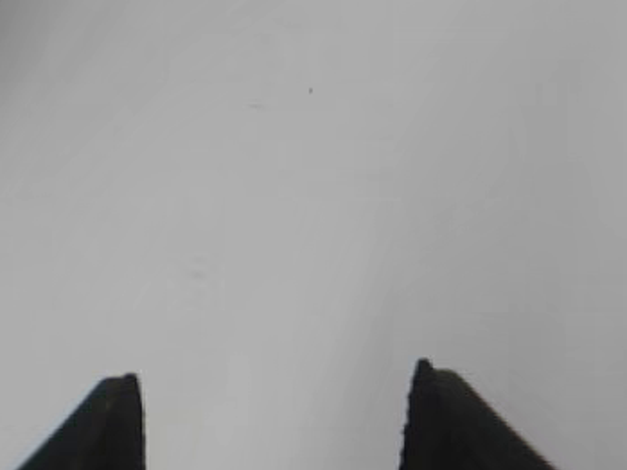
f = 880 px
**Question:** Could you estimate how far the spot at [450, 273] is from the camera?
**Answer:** 42 centimeters

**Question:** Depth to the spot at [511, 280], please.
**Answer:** 42 centimeters

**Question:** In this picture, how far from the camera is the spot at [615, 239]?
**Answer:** 43 centimeters

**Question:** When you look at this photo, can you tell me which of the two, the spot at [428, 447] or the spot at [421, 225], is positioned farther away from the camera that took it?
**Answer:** The spot at [421, 225]

